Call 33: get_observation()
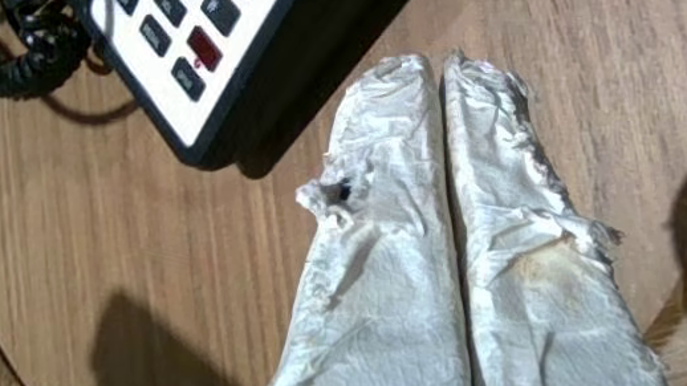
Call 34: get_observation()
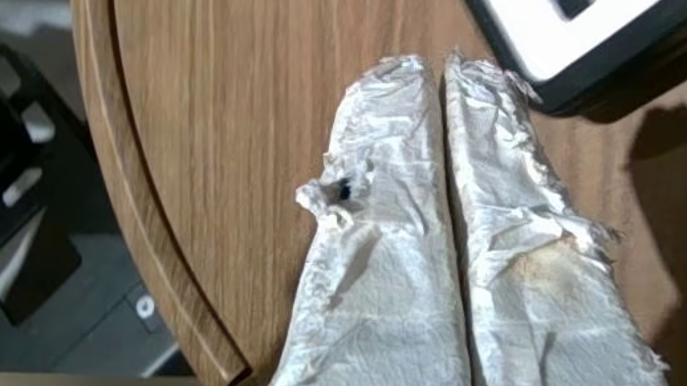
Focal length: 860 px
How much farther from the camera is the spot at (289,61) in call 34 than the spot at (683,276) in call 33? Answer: 1.9 inches.
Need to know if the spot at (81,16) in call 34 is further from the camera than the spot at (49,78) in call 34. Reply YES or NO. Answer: NO.
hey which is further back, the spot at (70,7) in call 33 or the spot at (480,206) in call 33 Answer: The spot at (70,7) in call 33.
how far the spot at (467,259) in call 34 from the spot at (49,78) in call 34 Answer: About 22.8 inches.
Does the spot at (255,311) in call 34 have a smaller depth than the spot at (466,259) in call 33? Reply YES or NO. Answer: NO.
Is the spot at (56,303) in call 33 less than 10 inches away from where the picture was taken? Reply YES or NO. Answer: NO.
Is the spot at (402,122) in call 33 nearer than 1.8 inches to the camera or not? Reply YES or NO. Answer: NO.
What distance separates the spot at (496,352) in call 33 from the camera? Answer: About 3.2 inches.
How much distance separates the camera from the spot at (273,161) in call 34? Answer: About 10.9 inches.
